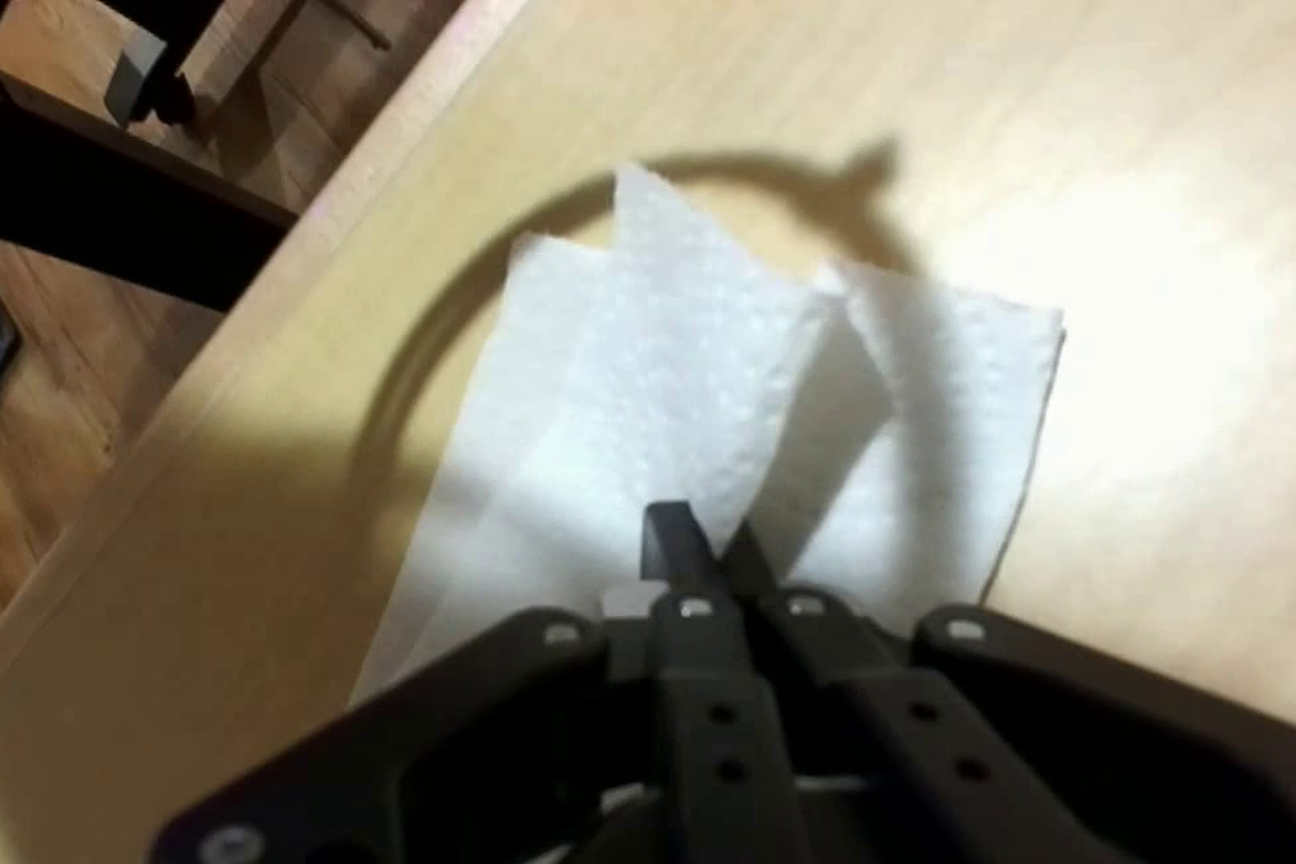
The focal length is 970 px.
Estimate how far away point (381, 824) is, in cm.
9.1
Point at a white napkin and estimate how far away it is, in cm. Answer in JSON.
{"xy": [818, 406], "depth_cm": 16.5}
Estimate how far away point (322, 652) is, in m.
0.228
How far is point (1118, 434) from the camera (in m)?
0.153
